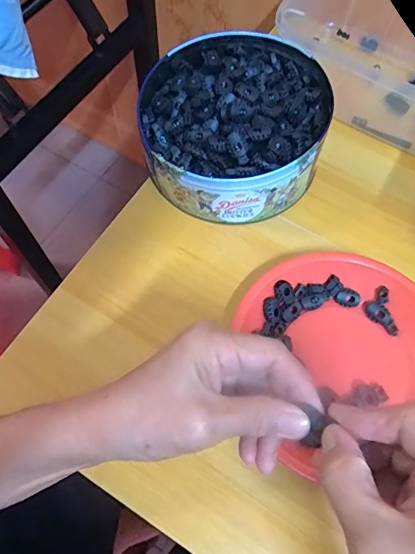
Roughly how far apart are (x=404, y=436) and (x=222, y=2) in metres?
0.65

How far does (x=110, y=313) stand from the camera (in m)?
0.40

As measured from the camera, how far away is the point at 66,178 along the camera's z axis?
3.763ft

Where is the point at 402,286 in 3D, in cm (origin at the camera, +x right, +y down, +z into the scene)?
(17.8, 0.9, 39.1)

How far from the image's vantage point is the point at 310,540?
1.063 feet

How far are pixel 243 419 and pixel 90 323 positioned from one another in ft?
0.69

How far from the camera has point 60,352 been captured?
38.7 centimetres

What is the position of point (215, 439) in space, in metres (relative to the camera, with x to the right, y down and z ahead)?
(0.004, 0.087, 0.229)

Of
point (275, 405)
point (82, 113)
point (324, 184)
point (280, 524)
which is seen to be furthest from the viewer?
point (82, 113)

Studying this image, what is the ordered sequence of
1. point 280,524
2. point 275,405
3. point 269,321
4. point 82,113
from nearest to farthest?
point 275,405
point 280,524
point 269,321
point 82,113

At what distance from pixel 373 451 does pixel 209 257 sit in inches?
9.26

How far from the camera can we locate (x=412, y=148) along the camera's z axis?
0.49 metres

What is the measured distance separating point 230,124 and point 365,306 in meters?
0.21

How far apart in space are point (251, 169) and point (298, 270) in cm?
10.2

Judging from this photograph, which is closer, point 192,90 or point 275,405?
point 275,405

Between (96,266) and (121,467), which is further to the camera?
(96,266)

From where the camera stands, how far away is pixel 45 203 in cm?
110.3

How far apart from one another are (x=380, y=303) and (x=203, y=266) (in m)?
0.17

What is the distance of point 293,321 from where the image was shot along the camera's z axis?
0.40m

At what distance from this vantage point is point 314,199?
17.83 inches

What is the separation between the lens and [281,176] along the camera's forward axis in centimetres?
38.8

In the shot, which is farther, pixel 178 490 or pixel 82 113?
pixel 82 113

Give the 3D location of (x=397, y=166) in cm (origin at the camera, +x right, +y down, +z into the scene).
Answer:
(21.1, -12.3, 47.6)
